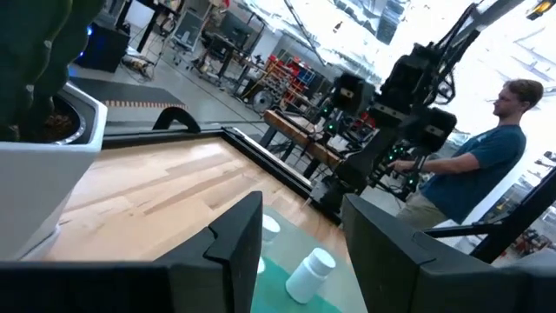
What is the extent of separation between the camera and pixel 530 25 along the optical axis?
125.55 inches

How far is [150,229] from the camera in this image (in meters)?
0.337

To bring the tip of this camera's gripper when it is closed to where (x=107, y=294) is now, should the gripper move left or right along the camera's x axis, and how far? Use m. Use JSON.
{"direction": "left", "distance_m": 0.032}

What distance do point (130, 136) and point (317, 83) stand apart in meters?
4.324

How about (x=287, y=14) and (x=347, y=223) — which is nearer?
(x=347, y=223)

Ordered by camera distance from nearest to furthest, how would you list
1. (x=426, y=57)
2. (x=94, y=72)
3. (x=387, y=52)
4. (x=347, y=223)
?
(x=347, y=223), (x=426, y=57), (x=94, y=72), (x=387, y=52)

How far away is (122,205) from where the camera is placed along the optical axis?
34.1cm

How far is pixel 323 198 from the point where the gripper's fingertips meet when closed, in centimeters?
66.3

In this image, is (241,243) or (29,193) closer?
(241,243)

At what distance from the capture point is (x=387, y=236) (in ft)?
0.231

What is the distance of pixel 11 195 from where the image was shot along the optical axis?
0.166m

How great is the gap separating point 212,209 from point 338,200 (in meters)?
0.402

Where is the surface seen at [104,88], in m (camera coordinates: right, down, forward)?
(-1.830, -0.735, 2.909)

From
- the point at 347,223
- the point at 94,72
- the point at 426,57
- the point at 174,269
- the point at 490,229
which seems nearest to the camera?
the point at 174,269

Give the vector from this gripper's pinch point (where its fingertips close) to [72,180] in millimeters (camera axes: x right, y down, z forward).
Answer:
(-151, -4, 79)

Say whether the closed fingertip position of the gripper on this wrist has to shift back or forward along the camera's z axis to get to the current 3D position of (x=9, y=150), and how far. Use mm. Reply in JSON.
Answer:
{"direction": "forward", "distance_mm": 39}

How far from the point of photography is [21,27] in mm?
151

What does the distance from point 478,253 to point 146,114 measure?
3.016m

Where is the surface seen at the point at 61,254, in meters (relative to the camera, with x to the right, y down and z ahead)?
(-0.196, 0.085, 0.249)

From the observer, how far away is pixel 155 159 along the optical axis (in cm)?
49.7

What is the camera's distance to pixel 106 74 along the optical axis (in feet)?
10.760

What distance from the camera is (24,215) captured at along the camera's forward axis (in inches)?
7.15

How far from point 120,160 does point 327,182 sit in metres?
0.545

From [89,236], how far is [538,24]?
4.520 meters

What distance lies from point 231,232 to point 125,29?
442.9 cm

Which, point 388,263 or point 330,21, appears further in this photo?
point 330,21

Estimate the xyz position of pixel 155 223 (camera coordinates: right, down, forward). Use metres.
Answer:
(-0.154, 0.081, 0.349)
